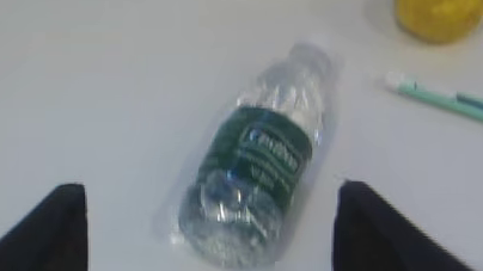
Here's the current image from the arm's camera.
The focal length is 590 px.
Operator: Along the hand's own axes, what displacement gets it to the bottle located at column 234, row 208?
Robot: Right by 16 mm, then down by 121 mm, then forward by 183 mm.
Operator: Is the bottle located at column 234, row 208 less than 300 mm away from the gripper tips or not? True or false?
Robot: True.
